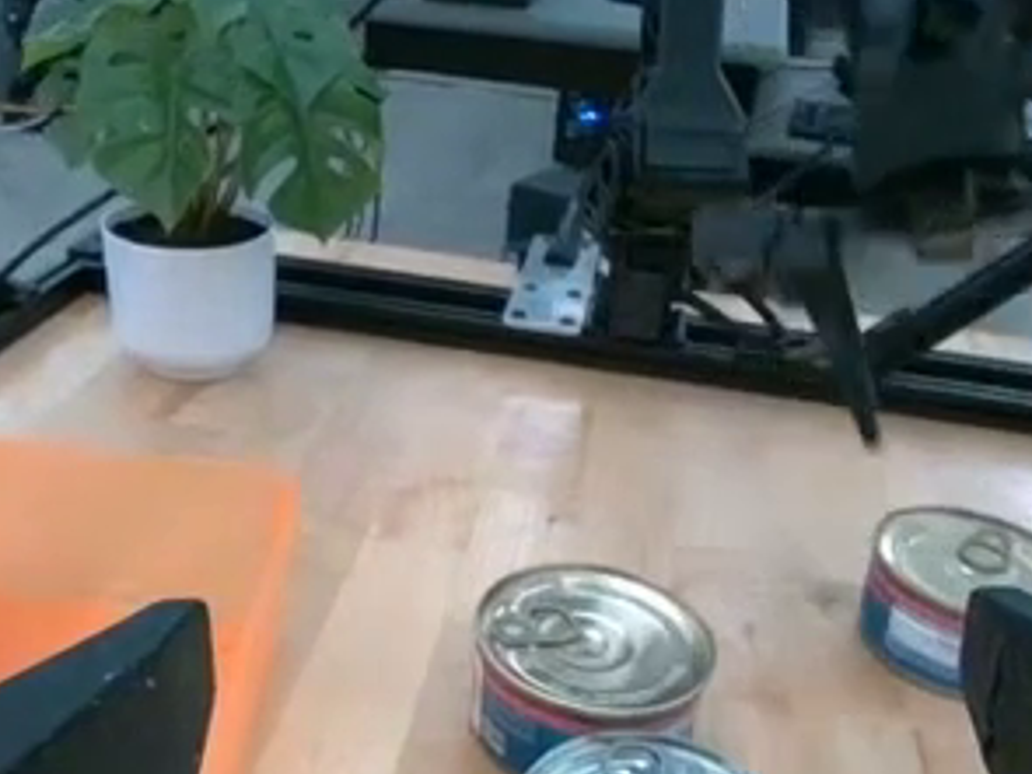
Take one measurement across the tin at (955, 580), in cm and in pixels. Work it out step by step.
Actual size ~ 8.2 cm
Endpoints: (870, 641), (1027, 530)
Apparent size = sqrt((1027 - 870)**2 + (641 - 530)**2) = 192 px
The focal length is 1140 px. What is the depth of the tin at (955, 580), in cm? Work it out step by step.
Distance from the camera = focal length * actual size / apparent size = 1140 * 8.2 / 192 = 48.7 cm
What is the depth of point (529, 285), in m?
0.767
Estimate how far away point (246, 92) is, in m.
0.538
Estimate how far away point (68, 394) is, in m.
0.619
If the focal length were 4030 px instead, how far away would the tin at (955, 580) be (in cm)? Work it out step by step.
Distance from the camera = focal length * actual size / apparent size = 4030 * 8.2 / 192 = 172.1 cm
